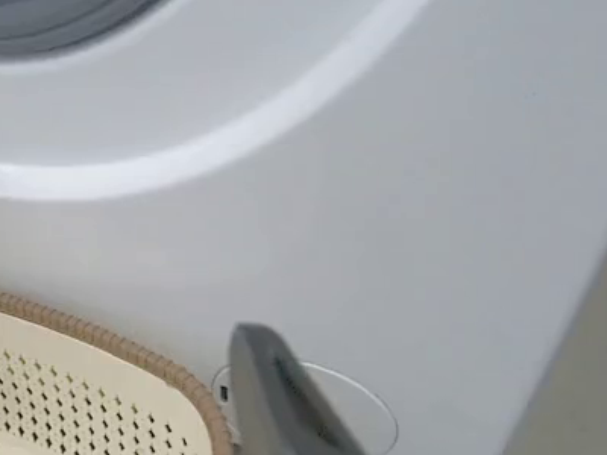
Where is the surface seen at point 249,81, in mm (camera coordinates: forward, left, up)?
(352, 25, 66)

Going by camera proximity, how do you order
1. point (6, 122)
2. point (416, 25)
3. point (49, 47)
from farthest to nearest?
point (6, 122) → point (49, 47) → point (416, 25)

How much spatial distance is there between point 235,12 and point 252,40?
1.4 cm

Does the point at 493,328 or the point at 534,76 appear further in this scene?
the point at 493,328

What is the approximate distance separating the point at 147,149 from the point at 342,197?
0.331 feet

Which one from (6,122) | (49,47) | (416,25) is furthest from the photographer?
(6,122)

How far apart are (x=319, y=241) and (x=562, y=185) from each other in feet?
0.340

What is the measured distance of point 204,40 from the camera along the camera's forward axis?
34.5 cm

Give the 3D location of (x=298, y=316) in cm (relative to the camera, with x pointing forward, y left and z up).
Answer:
(42.4, 0.3, -4.8)

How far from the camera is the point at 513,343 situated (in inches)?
15.90

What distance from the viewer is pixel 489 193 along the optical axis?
34.8 cm

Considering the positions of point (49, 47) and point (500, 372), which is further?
point (500, 372)

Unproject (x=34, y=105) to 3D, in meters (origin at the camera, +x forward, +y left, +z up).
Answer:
(0.385, 0.140, 0.068)

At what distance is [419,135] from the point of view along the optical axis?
0.335 meters

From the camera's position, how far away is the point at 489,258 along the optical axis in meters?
0.370

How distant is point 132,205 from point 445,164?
15.3cm

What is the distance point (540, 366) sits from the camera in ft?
1.347

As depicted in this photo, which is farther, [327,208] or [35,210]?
[35,210]

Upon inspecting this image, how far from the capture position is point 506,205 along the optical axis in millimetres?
350

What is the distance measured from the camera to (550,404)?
2.046 feet

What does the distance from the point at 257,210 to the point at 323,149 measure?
49mm

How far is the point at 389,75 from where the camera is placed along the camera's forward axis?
319mm

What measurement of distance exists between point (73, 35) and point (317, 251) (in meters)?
0.160
